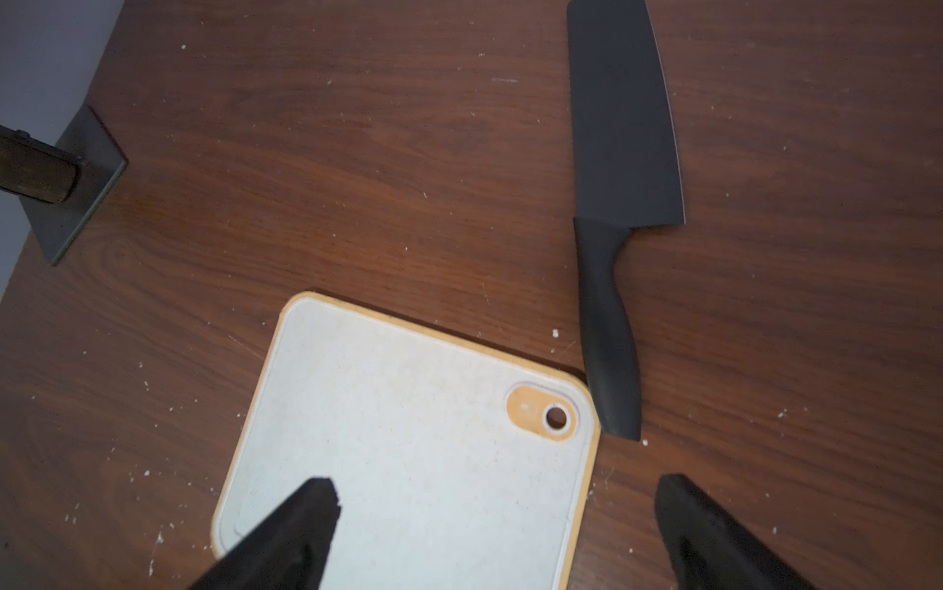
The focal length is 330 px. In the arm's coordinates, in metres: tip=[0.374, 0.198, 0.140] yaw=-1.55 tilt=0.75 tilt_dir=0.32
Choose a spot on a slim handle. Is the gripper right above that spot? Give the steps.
Slim handle: at (610, 359)
Spot straight below the gripper: (533, 431)
Offset right in the picture ≈ 0.047 m
Offset up in the picture ≈ 0.040 m
Picture right, in the arm's axes = (cos(yaw), sin(yaw)) = (cos(-1.55), sin(-1.55)) = (0.021, -1.000)
Picture up, in the arm's axes = (-sin(yaw), cos(yaw)) = (1.000, 0.021)
Move = offset right * picture right + offset up * picture up = 0.047 * (0.021, -1.000) + 0.040 * (1.000, 0.021) = (0.041, -0.046) m
New position = tip + move = (0.374, 0.198) + (0.041, -0.046) = (0.415, 0.152) m
Distance to move = sqrt(0.041^2 + (-0.046)^2) = 0.062 m
Lined up (within 0.02 m)? 0.062 >= 0.02, so no
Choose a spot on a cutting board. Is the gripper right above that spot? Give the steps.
Cutting board: at (450, 435)
Spot straight below the gripper: (533, 431)
Offset right in the picture ≈ -0.055 m
Offset up in the picture ≈ -0.005 m
Picture right, in the arm's axes = (cos(yaw), sin(yaw)) = (cos(-1.55), sin(-1.55)) = (0.021, -1.000)
Picture up, in the arm's axes = (-sin(yaw), cos(yaw)) = (1.000, 0.021)
Move = offset right * picture right + offset up * picture up = -0.055 * (0.021, -1.000) + (-0.005) * (1.000, 0.021) = (-0.006, 0.055) m
New position = tip + move = (0.374, 0.198) + (-0.006, 0.055) = (0.368, 0.253) m
Distance to move = sqrt((-0.006)^2 + 0.055^2) = 0.055 m
Lined up (within 0.02 m)? 0.055 >= 0.02, so no
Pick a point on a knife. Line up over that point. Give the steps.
Knife: at (624, 132)
Spot straight below the gripper: (533, 431)
Offset right in the picture ≈ 0.069 m
Offset up in the picture ≈ 0.186 m
Picture right, in the arm's axes = (cos(yaw), sin(yaw)) = (cos(-1.55), sin(-1.55)) = (0.021, -1.000)
Picture up, in the arm's axes = (-sin(yaw), cos(yaw)) = (1.000, 0.021)
Move = offset right * picture right + offset up * picture up = 0.069 * (0.021, -1.000) + 0.186 * (1.000, 0.021) = (0.187, -0.065) m
New position = tip + move = (0.374, 0.198) + (0.187, -0.065) = (0.561, 0.133) m
Distance to move = sqrt(0.187^2 + (-0.065)^2) = 0.198 m
Lined up before the move (within 0.02 m)? 0.198 >= 0.02, so no
